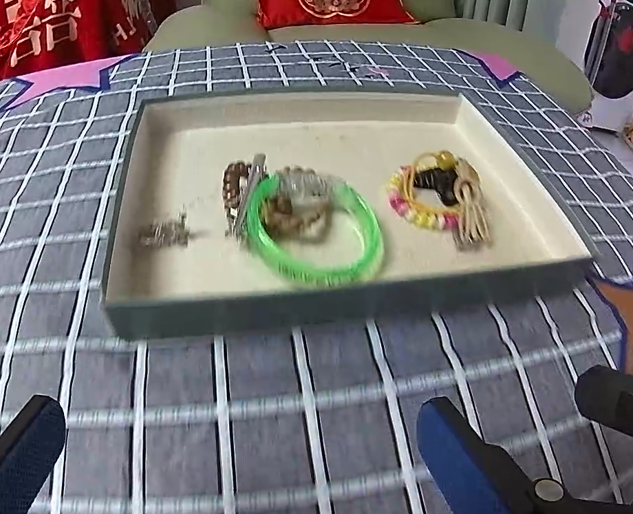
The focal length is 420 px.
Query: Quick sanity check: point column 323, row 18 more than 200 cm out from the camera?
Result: no
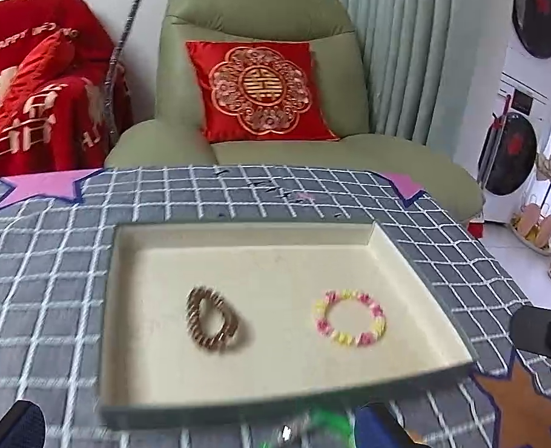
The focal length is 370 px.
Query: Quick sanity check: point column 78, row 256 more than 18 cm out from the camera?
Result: yes
